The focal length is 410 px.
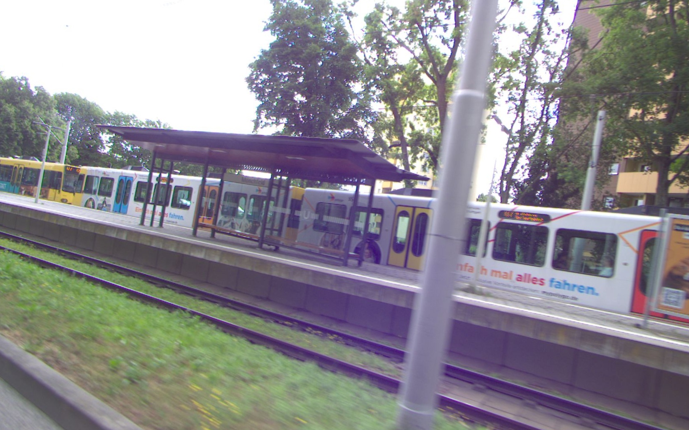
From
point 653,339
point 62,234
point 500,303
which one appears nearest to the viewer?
point 653,339

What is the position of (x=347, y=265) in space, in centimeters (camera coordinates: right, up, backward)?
(8, -137, -1151)

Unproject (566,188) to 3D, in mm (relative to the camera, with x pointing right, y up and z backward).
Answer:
(15312, 1763, -27728)

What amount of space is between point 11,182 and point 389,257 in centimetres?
3138

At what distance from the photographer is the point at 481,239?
9732mm

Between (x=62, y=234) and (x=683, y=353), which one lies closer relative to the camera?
(x=683, y=353)

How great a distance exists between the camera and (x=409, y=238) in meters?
14.0

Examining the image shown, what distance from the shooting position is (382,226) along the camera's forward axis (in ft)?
47.9

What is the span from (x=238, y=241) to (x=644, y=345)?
1314cm

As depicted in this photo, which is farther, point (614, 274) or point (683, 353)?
point (614, 274)

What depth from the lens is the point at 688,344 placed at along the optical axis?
6.29 m

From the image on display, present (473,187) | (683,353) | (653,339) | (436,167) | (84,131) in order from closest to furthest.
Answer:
(473,187) < (683,353) < (653,339) < (436,167) < (84,131)

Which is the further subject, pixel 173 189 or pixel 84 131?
pixel 84 131

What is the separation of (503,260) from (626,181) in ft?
83.9

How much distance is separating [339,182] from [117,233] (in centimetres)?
733

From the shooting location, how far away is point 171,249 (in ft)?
39.6

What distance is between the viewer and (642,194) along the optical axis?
31486 millimetres

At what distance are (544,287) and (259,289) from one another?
781 centimetres

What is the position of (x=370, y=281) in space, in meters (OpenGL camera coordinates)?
(0.57, -1.37, -8.83)

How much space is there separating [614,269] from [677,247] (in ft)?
9.47

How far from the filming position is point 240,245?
1434cm

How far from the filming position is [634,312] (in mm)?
9977

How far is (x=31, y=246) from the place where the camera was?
14.3 metres
